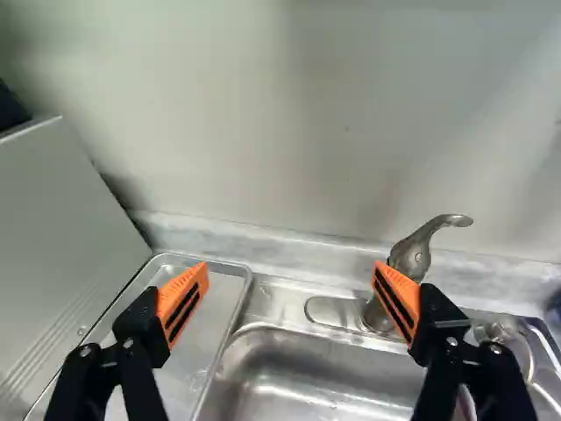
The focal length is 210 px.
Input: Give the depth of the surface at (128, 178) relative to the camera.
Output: About 396 millimeters from the camera.
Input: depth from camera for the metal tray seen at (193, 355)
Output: About 324 millimeters from the camera.
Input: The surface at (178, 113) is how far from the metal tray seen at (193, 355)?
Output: I'd say 370 millimeters.
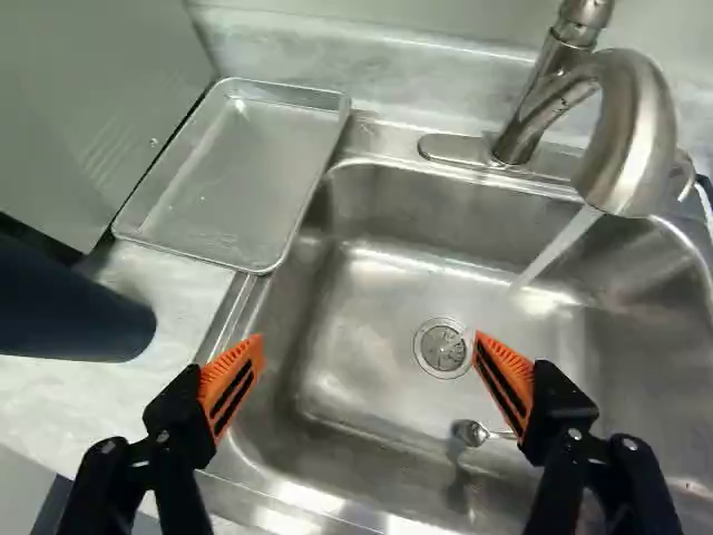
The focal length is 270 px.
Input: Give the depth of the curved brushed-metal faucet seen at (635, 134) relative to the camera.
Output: About 141 millimeters from the camera.
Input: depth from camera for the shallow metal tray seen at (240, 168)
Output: About 377 millimeters from the camera.
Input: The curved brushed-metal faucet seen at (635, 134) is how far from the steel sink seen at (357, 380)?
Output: I'd say 439 millimeters.
